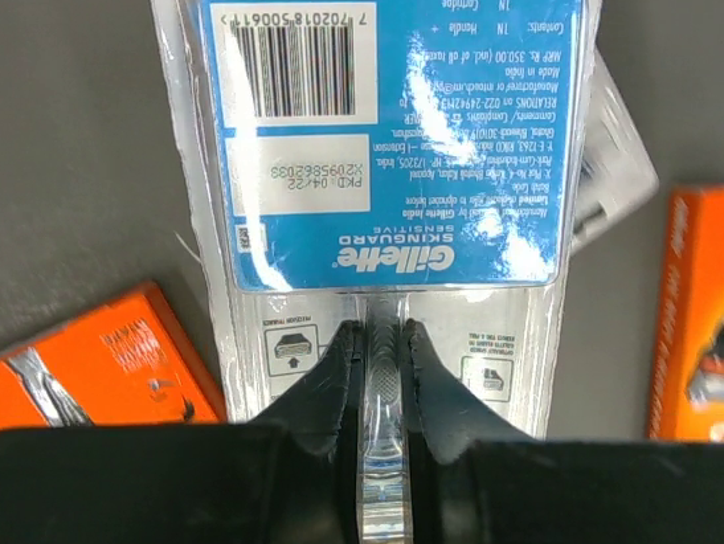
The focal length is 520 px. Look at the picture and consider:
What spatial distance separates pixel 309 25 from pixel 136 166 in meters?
0.154

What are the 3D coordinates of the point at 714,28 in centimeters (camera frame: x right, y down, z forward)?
(18.8, -13.0, 26.6)

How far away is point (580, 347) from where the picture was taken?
0.953 feet

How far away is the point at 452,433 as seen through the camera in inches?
2.86

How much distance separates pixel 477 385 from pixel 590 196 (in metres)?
0.159

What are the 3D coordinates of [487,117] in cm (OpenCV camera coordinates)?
(2.8, -3.5, 11.5)

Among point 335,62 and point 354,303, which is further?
point 354,303

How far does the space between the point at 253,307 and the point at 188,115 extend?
0.055m

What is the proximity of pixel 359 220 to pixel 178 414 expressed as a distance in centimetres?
15.8

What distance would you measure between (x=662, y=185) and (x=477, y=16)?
0.222m

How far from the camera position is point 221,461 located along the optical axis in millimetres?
35

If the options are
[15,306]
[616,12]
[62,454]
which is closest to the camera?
[62,454]

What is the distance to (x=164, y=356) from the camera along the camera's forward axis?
226 millimetres

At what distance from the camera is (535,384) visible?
0.161m

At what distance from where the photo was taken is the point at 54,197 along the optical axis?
0.749 ft

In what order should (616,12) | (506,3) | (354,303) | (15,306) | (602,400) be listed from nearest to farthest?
(506,3) → (354,303) → (15,306) → (616,12) → (602,400)

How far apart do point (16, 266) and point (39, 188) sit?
0.036 meters

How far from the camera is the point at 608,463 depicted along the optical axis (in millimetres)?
32

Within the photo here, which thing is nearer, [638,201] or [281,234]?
[281,234]

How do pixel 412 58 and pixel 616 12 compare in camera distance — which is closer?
pixel 412 58

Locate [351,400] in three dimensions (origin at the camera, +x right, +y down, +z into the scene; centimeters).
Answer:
(-0.2, 2.3, 9.2)

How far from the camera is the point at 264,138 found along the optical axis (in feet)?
0.371

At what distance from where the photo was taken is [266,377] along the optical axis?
155 millimetres
